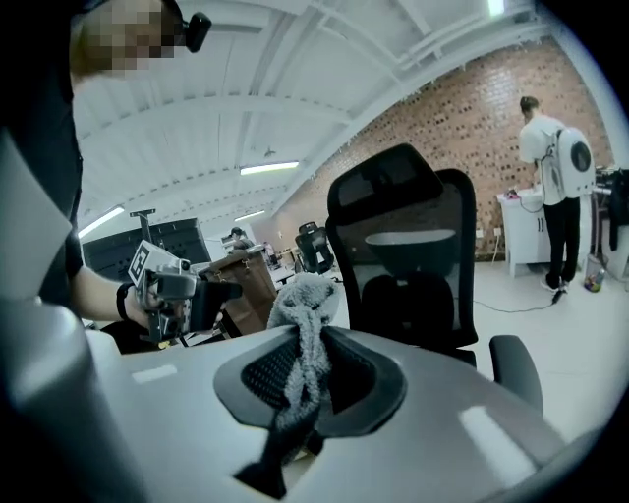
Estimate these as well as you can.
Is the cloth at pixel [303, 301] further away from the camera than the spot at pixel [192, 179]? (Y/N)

N.

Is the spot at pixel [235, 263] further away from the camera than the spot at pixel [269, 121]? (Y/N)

N.

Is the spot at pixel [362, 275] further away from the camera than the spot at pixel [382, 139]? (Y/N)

N.

